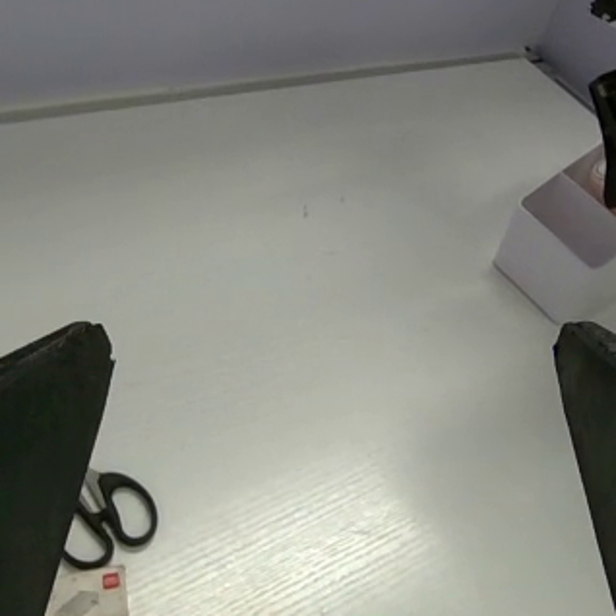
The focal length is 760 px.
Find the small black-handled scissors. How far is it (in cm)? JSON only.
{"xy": [97, 514], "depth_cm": 43.7}
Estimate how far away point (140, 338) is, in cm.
54.1
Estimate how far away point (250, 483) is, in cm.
47.8
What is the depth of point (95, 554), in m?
0.424
